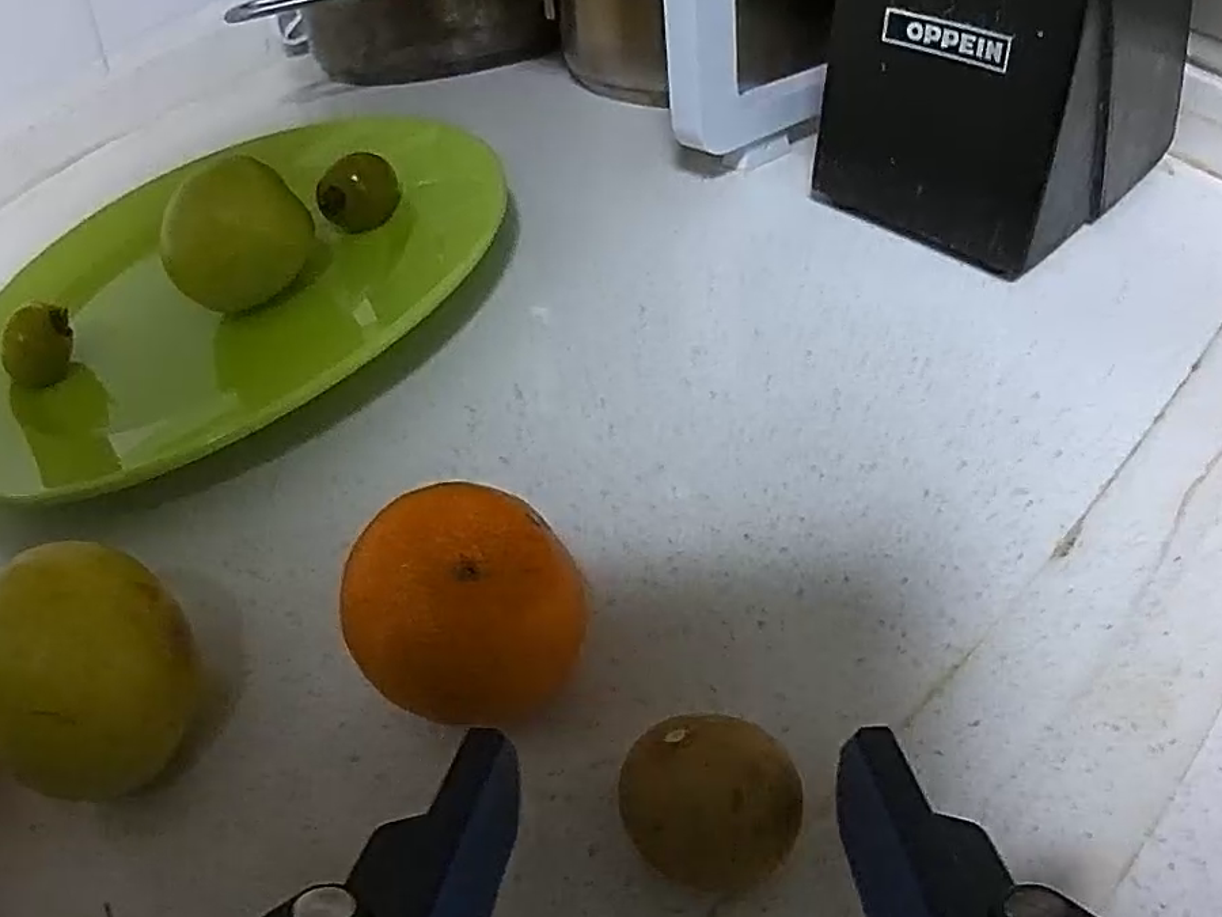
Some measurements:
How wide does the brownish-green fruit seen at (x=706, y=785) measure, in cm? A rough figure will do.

3 centimetres

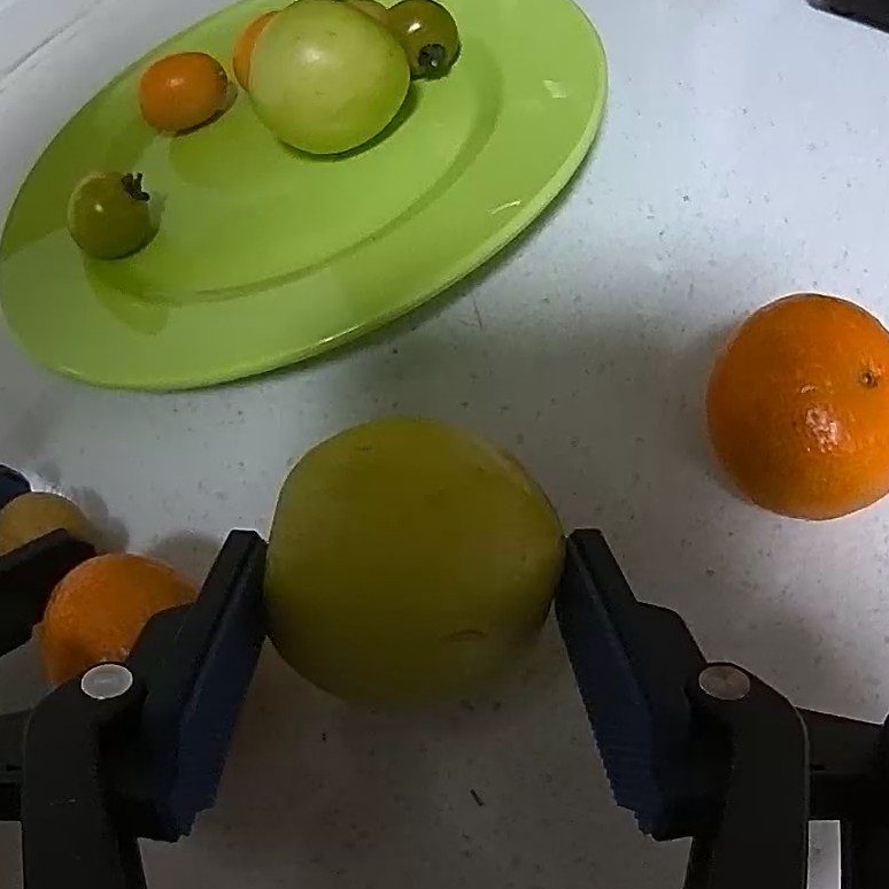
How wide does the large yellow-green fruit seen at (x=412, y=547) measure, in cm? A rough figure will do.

4 centimetres

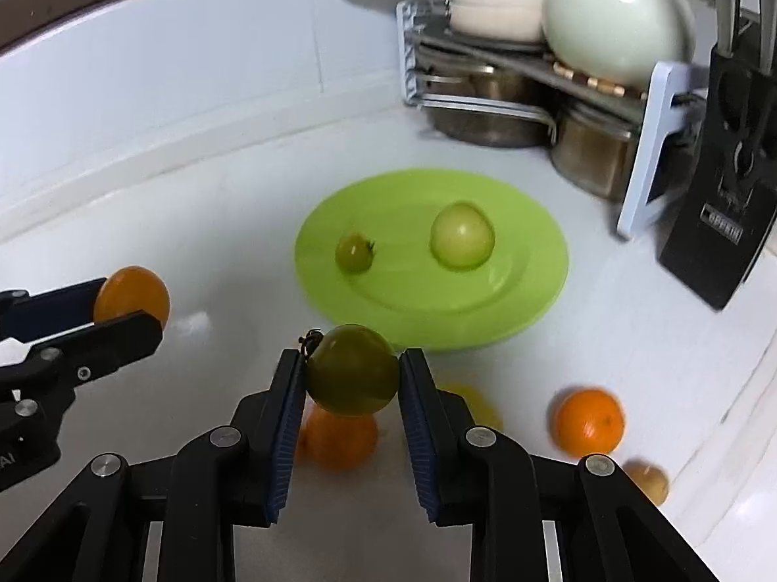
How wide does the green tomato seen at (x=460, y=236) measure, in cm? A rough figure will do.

5 centimetres

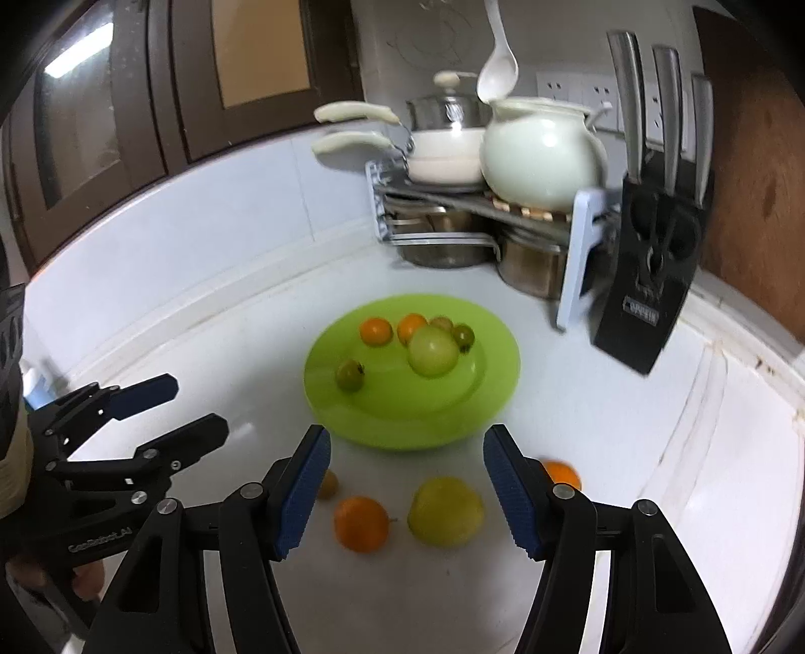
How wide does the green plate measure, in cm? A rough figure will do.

21 centimetres

